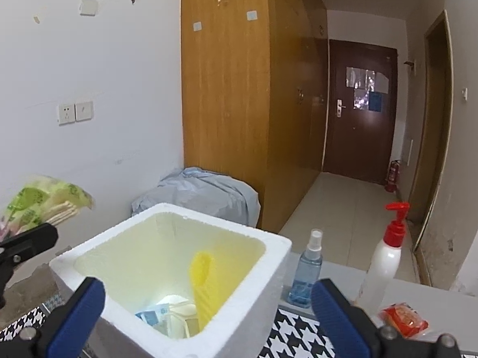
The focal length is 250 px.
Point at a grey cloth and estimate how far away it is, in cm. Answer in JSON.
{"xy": [194, 189], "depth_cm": 142.2}
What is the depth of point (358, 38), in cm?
240.1
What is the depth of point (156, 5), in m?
1.074
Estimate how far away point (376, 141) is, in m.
2.860
